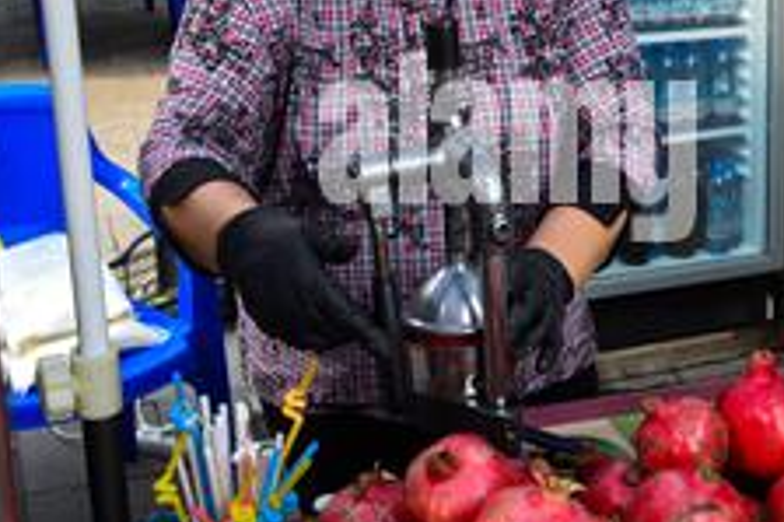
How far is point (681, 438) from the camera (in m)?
1.246
